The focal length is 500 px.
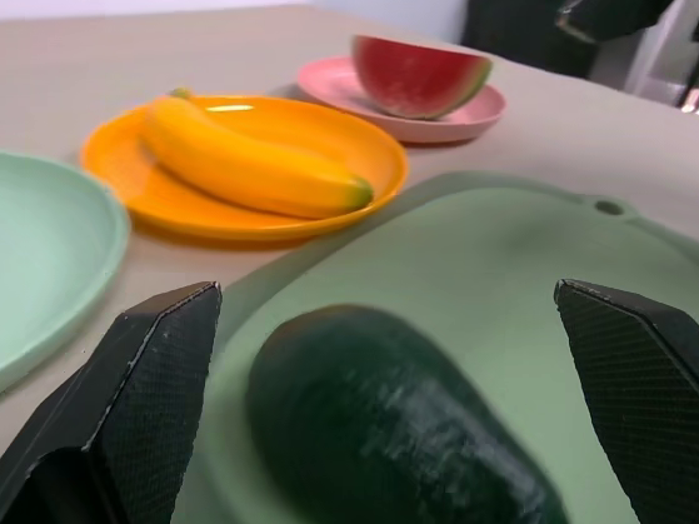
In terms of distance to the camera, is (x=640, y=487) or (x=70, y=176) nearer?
(x=640, y=487)

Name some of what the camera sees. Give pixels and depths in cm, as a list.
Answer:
- avocado [395, 439]: 10.6 cm

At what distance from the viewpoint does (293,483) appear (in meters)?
0.114

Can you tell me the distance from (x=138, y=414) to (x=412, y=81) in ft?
1.194

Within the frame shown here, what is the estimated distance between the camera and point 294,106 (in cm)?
36.1

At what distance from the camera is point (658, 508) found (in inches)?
2.80

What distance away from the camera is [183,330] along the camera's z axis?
0.268 feet

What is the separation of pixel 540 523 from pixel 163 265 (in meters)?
0.179

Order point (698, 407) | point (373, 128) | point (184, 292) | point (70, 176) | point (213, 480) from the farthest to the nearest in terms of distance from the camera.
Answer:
point (373, 128)
point (70, 176)
point (213, 480)
point (184, 292)
point (698, 407)

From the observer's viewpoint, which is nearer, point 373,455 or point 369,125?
point 373,455

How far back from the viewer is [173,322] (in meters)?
0.078

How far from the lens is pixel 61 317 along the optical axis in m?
0.170

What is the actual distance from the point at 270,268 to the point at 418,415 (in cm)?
12.5

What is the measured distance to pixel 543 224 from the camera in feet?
0.947

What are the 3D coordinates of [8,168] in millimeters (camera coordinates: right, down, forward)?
(-178, -49, 251)

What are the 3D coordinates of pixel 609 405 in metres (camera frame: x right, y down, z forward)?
(0.044, 0.024, 0.083)

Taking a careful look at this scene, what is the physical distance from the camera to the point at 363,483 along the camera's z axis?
10.6 cm

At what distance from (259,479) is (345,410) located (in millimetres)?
42
